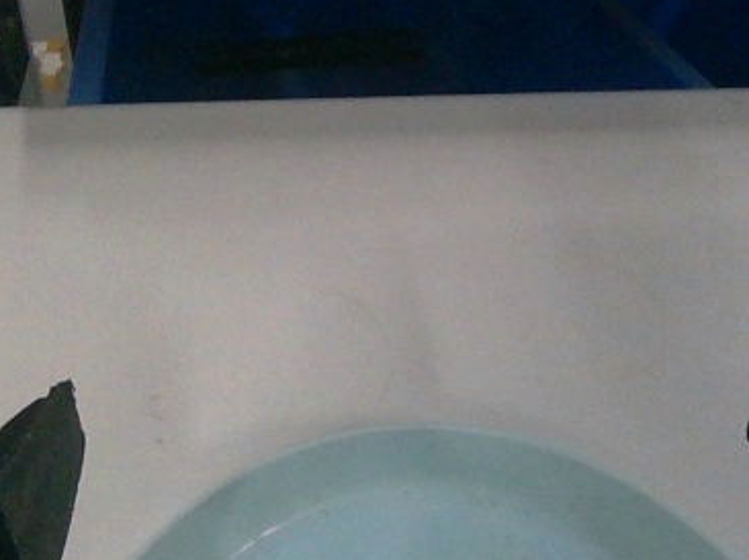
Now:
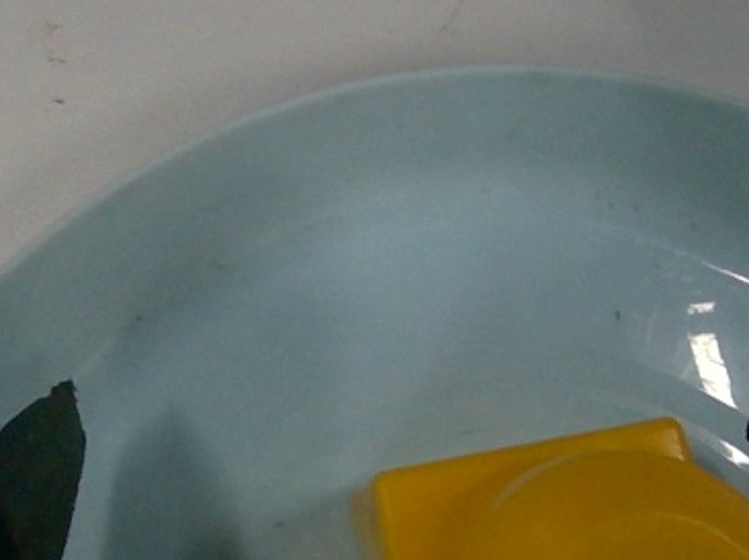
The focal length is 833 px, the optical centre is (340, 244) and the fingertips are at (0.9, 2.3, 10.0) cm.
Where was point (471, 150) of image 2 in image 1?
[401, 470]
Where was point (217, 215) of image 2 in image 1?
[256, 509]
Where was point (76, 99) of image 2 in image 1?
[170, 440]
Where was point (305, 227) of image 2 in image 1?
[304, 516]
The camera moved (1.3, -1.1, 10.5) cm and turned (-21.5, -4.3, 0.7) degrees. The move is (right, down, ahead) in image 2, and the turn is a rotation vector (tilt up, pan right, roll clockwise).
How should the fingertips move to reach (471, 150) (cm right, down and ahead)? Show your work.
Match in image 1: (401, 470)
Lens distortion: small
With the camera's turn undone = (401, 470) rotated by (21.5, 4.3, -0.7) degrees = (463, 151)
Shift in x = 463 - 471 = -8 px, too small to triangulate
Depth ≈ 12.1 cm
Right of the camera = (x - centre x) × depth / focal length = (471 - 340) × 12.1 / 833 = 1.9 cm
Down from the camera = (y - centre y) × depth / focal length = (150 - 244) × 12.1 / 833 = -1.4 cm
From the fingertips = (right, down, depth) - fingertips = (1.9, -1.4, 12.1) - (0.9, 2.3, 10.0) = (1.0, -3.7, 2.1) cm
Would the fingertips close on that exact spot? no
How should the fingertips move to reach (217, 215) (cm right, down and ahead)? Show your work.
Match in image 1: (256, 509)
Lens distortion: small
With the camera's turn undone = (256, 509) rotated by (21.5, 4.3, -0.7) degrees = (323, 188)
Shift in x = 323 - 217 = 106 px
Pixels from centre = 323 - 340 = -17 px
Depth = (focal length × move right - pixels from centre × move ahead) / shift = (833 × 1.3 - (-17) × 10.5) / 106 = (1082.9 - (-178.5)) / 106 = 1261.4 / 106 = 11.9 cm
Right of the camera = (x - centre x) × depth / focal length = (217 - 340) × 11.9 / 833 = -1.8 cm
Down from the camera = (y - centre y) × depth / focal length = (215 - 244) × 11.9 / 833 = -0.4 cm
From the fingertips = (right, down, depth) - fingertips = (-1.8, -0.4, 11.9) - (0.9, 2.3, 10.0) = (-2.7, -2.7, 1.9) cm
Would the fingertips close on that exact spot? no
